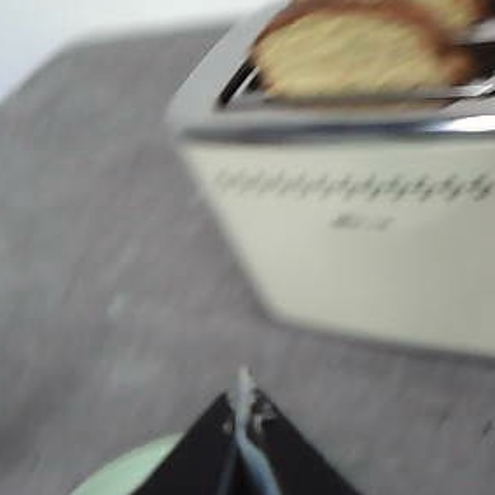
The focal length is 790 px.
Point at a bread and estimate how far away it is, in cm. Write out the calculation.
Position in the image: (331, 44)
Opposite edges: (252, 50), (451, 38)
Size in pixels = √((451 − 252)² + (50 − 38)²) = 199 px
Real size ≈ 10.0 cm
Depth = focal length × real size ÷ size in pixels = 790 × 10.0 ÷ 199 = 39.7 cm
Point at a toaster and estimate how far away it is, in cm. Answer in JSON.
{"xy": [487, 217], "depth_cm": 36.7}
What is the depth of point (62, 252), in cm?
72.5
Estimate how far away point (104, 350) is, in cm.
60.2
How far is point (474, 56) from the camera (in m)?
0.370
